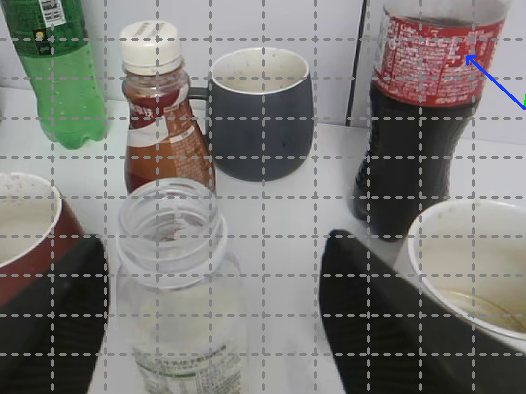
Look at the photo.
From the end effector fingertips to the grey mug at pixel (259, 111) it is 0.224m.
